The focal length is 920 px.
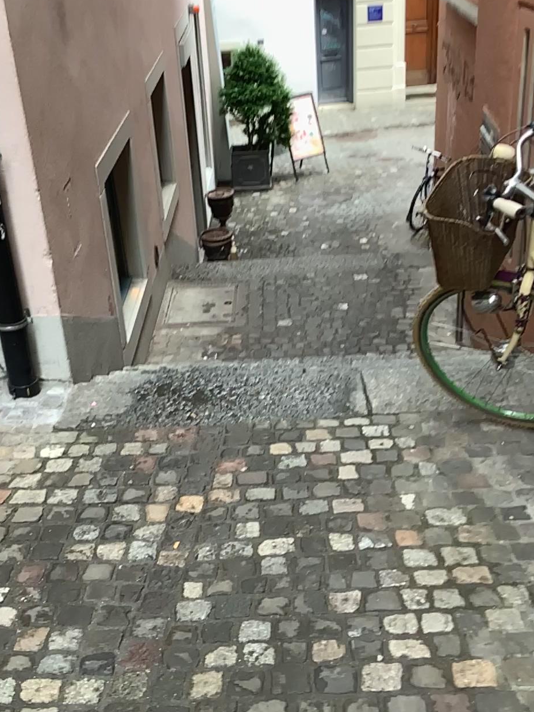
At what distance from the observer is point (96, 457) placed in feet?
11.2

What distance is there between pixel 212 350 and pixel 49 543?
1915mm

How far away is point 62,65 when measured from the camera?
397 centimetres

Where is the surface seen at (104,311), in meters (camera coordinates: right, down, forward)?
(-0.83, -0.23, 4.73)

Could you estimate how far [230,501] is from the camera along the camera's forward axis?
3091mm

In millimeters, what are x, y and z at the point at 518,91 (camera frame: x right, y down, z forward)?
(1196, -1254, 4301)

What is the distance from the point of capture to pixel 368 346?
15.1 feet

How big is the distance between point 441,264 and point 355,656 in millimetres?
1238

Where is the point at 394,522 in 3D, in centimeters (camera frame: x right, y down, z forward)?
(40, 52, 289)

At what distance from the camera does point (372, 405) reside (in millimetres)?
3682

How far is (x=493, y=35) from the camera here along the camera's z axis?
4.60 meters

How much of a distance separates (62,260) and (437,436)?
1842mm

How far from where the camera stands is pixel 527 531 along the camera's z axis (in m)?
2.78

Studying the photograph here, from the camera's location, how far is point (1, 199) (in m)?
3.55

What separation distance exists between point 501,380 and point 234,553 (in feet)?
4.75

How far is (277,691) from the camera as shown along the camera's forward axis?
2.24 meters
